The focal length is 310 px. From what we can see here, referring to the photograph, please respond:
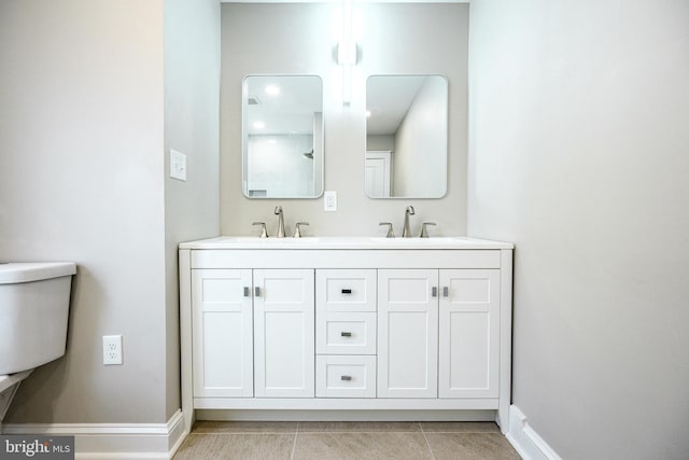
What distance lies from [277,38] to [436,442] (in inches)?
88.5

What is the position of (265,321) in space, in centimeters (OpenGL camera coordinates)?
(-35, -40, -138)

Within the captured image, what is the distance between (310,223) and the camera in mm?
1914

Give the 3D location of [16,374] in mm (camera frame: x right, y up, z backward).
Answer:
(-1148, -505, -1101)

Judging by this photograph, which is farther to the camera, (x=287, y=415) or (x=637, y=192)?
(x=287, y=415)

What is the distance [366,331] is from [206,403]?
772mm

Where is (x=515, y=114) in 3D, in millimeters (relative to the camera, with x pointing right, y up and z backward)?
(741, 500, -1365)

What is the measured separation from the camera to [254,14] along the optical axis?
1851 mm

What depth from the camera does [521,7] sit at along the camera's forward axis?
4.33ft

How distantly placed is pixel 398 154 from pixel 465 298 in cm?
93

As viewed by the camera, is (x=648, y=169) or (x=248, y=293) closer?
(x=648, y=169)

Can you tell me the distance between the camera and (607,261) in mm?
900

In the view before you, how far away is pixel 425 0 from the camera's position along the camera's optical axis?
1843 millimetres

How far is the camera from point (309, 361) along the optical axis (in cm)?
139

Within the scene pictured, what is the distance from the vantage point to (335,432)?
1396 millimetres

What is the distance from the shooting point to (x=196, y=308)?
136 cm

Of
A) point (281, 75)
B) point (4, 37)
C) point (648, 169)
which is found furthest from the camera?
point (281, 75)

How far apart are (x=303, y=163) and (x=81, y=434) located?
1590 mm

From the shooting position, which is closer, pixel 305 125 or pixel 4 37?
pixel 4 37

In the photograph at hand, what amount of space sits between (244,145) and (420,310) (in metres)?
1.36

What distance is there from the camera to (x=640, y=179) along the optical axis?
79cm

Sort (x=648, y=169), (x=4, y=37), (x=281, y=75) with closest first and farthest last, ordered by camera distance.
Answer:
(x=648, y=169) < (x=4, y=37) < (x=281, y=75)

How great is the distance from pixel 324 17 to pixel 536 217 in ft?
5.27
